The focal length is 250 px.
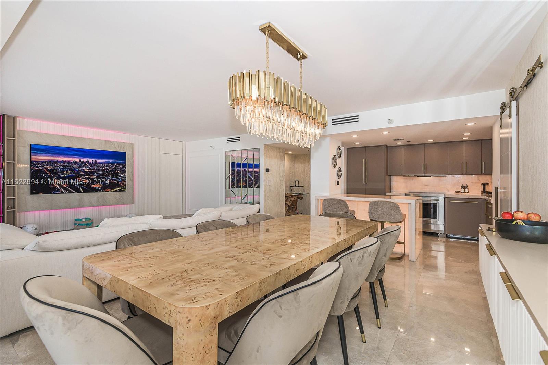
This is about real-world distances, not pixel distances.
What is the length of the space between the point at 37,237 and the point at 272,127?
8.02ft

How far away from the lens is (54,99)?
3.81 meters

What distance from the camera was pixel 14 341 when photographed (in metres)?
2.03

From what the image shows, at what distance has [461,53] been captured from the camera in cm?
241

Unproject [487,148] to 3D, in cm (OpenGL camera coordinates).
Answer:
(463, 73, -549)

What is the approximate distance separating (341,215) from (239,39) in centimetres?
248

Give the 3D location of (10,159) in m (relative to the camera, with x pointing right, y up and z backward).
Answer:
(-5.03, 0.45, -4.84)

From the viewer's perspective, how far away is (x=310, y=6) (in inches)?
69.9

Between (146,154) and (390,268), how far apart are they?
6.36 metres

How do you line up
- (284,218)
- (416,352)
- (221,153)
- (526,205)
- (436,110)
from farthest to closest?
(221,153) > (436,110) > (284,218) > (526,205) > (416,352)

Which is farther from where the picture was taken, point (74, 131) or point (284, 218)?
point (74, 131)

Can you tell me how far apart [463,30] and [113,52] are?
10.2ft

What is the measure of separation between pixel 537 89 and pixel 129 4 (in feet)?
10.3

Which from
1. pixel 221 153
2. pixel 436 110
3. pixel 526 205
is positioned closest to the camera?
pixel 526 205

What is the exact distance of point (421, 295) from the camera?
2.83 metres

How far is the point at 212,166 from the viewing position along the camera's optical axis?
7.33 m

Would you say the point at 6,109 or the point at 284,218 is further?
the point at 6,109

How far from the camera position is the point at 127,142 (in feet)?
21.3

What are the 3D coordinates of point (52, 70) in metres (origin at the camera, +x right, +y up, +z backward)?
(-2.46, 1.25, -2.82)

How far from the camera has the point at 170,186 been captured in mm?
7434

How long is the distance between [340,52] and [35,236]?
11.5 ft

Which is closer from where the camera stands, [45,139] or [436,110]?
[436,110]

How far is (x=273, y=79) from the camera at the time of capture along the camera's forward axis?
210 cm
